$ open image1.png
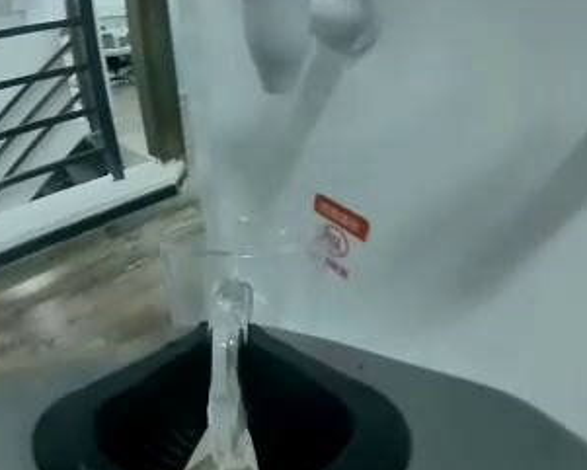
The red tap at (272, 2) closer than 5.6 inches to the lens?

yes

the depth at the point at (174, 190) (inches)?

around 48.7 inches

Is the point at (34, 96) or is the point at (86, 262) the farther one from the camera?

the point at (34, 96)

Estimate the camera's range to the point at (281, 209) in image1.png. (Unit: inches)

around 6.9 inches

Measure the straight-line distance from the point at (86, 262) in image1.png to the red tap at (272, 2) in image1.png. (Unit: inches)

around 41.8 inches

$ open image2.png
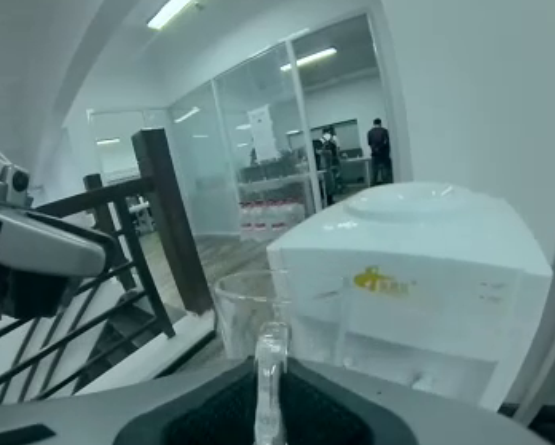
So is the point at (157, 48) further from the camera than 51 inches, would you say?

yes

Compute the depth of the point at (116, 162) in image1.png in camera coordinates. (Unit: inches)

around 42.7 inches

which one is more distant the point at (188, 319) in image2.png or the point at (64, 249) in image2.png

the point at (188, 319) in image2.png

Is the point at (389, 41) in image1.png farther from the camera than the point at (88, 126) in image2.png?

no

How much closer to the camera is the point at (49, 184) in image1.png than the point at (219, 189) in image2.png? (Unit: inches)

71.9 inches

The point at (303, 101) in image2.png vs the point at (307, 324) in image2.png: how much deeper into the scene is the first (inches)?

around 91.7 inches

